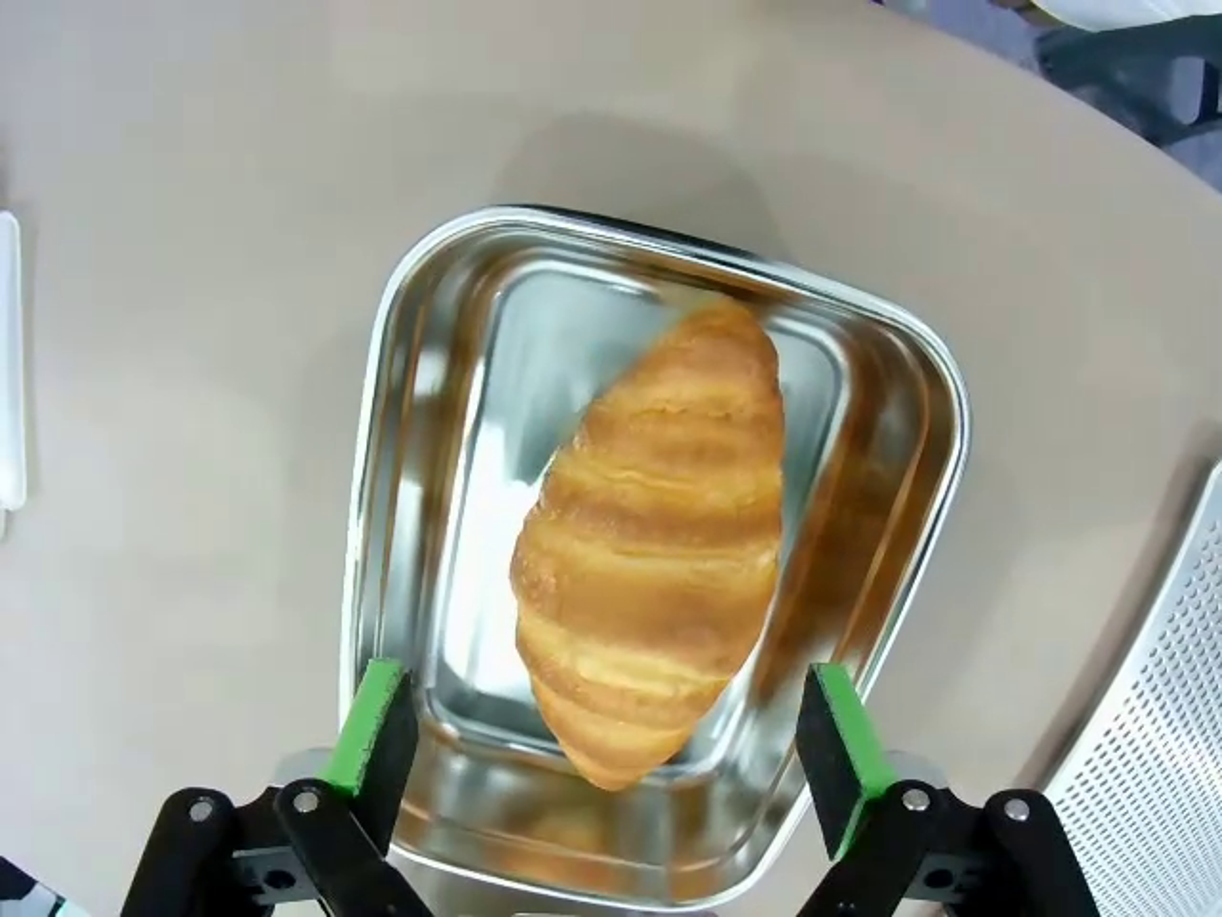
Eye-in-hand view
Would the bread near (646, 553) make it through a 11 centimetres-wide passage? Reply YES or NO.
YES
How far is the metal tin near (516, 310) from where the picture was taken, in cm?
18.1 centimetres
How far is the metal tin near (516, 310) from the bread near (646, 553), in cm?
7.4 centimetres
